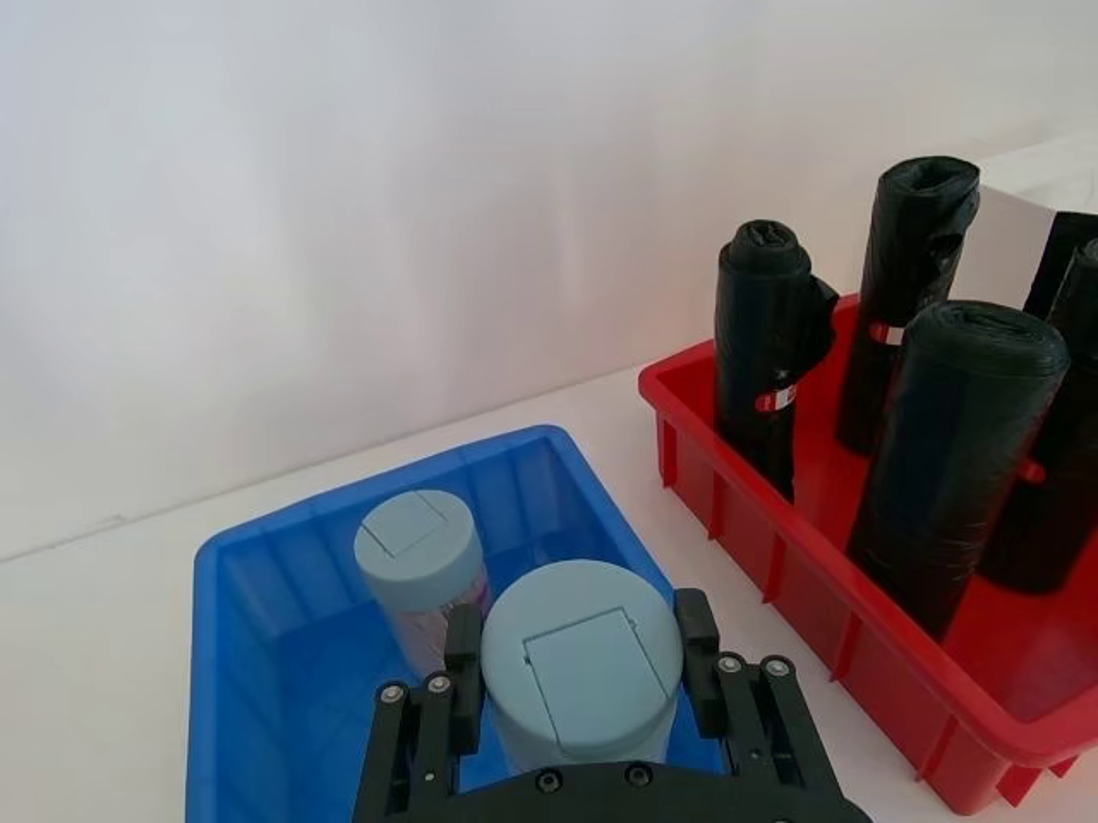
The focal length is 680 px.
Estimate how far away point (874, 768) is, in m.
0.266
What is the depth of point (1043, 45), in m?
0.476
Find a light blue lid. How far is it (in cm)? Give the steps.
Location: (582, 659)
Opposite edges: (483, 668), (681, 655)
Size in the image = sqrt((681 - 483)**2 + (668 - 655)**2) = 198 px
Actual size ~ 4.8 cm
Distance = focal length * actual size / size in the image = 680 * 4.8 / 198 = 16.5 cm
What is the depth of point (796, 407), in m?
0.418
